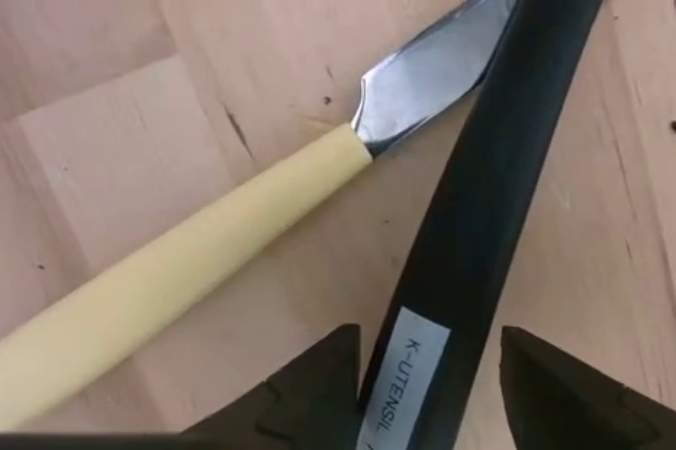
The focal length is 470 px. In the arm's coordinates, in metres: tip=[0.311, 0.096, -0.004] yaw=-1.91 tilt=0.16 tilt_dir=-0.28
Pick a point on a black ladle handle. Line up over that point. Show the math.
Black ladle handle: pixel (470, 247)
Going straight down, the gripper lands at: (438, 343)
Error right in the image ≈ 0.003 m
Error up in the image ≈ 0.027 m
Image right, in the arm's axes = (cos(yaw), sin(yaw)) = (cos(-1.91), sin(-1.91)) = (-0.333, -0.943)
Image up, in the arm's axes = (-sin(yaw), cos(yaw)) = (0.943, -0.333)
Move = error right × image right + error up × image up = 0.003 × (-0.333, -0.943) + 0.027 × (0.943, -0.333) = (0.024, -0.012) m
Target = tip + move = (0.311, 0.096) + (0.024, -0.012) = (0.335, 0.084) m
Distance to move = √(0.024² + (-0.012)²) = 0.027 m
Lined up to begin with (within 0.02 m)? 0.027 ≥ 0.02, so no
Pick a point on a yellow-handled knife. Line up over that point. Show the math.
Yellow-handled knife: pixel (153, 296)
Going straight down, the gripper lands at: (438, 343)
Error right in the image ≈ -0.063 m
Error up in the image ≈ 0.012 m
Image right, in the arm's axes = (cos(yaw), sin(yaw)) = (cos(-1.91), sin(-1.91)) = (-0.333, -0.943)
Image up, in the arm's axes = (-sin(yaw), cos(yaw)) = (0.943, -0.333)
Move = error right × image right + error up × image up = -0.063 × (-0.333, -0.943) + 0.012 × (0.943, -0.333) = (0.032, 0.055) m
Target = tip + move = (0.311, 0.096) + (0.032, 0.055) = (0.343, 0.151) m
Distance to move = √(0.032² + 0.055²) = 0.064 m
Lined up to begin with (within 0.02 m)? 0.064 ≥ 0.02, so no
